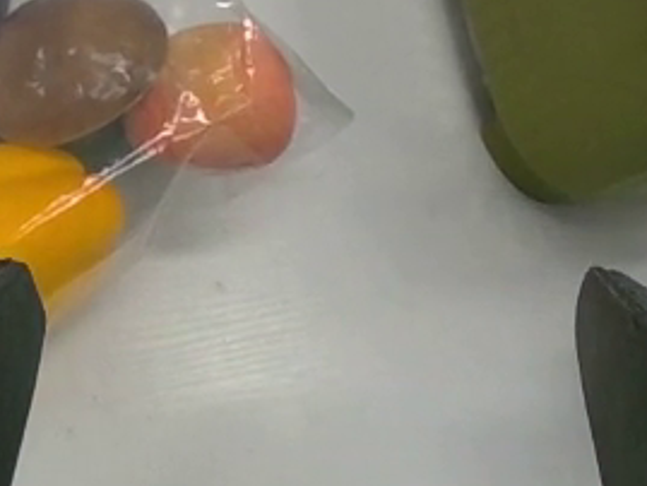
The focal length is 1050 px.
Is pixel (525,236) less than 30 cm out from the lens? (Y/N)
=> N
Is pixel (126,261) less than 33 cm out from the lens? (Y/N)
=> N
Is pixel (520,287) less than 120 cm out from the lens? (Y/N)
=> Y
